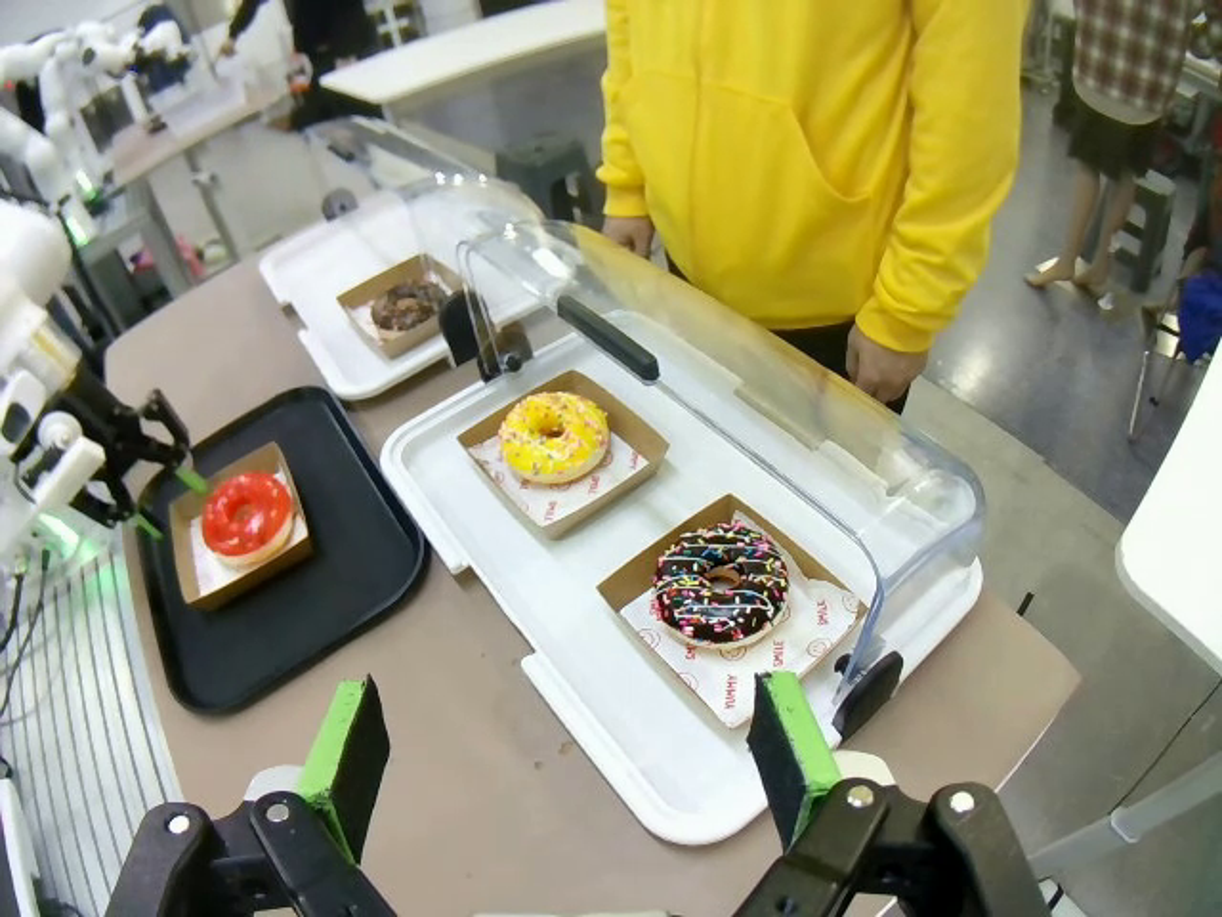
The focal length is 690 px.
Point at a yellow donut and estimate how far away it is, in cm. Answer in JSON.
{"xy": [554, 434], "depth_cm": 59.5}
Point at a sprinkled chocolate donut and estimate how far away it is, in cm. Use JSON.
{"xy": [722, 577], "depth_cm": 46.2}
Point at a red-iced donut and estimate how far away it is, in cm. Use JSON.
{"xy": [249, 511], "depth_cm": 57.5}
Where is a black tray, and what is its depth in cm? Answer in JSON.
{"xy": [231, 654], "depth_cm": 51.4}
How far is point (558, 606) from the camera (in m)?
0.51
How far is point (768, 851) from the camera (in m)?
0.37
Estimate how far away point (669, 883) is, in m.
0.37
